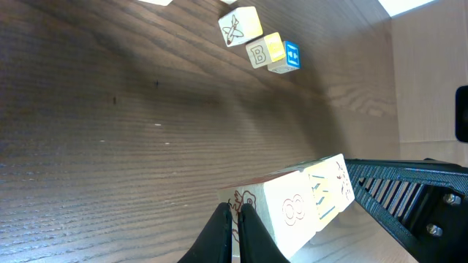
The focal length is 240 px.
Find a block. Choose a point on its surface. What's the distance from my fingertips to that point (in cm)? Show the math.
Where the fingertips would meet: pixel (233, 215), depth: about 9.5 cm
Block: pixel (239, 24), depth: about 23.7 cm
Ahead = object depth - fingertip depth = 23.7 - 9.5 = 14.2 cm
Right of the fingertips: about 0.5 cm
Down from the fingertips: about -14.1 cm
Straight-line distance = sqrt(ahead^2 + right^2 + down^2) = sqrt(14.2^2 + 0.5^2 + (-14.1)^2) = 20.0 cm
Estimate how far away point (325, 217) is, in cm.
11.2
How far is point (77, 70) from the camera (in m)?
0.161
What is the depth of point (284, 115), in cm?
32.5
